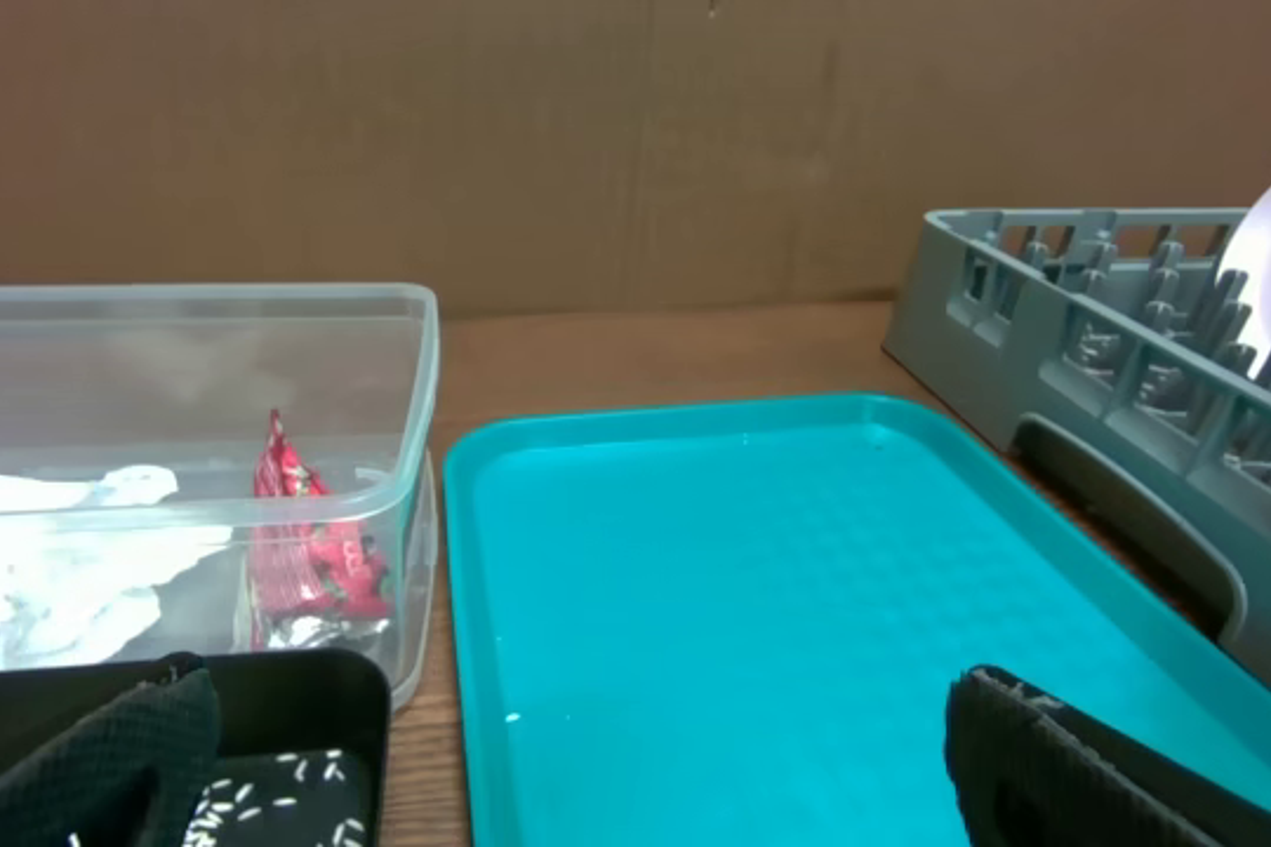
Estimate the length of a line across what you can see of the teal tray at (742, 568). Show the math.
Physical size ~ 30.6 cm
Opposite edges: (454, 624), (1176, 616)
Size in pixels = sqrt((1176 - 454)**2 + (624 - 616)**2) = 722 px
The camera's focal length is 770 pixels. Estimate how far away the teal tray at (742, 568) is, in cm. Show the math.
Depth = focal length * physical size / size in pixels = 770 * 30.6 / 722 = 32.6 cm
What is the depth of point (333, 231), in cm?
55.7
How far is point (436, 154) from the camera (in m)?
0.54
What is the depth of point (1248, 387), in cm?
32.4
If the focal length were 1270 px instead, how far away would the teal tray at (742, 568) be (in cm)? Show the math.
Depth = focal length * physical size / size in pixels = 1270 * 30.6 / 722 = 53.8 cm
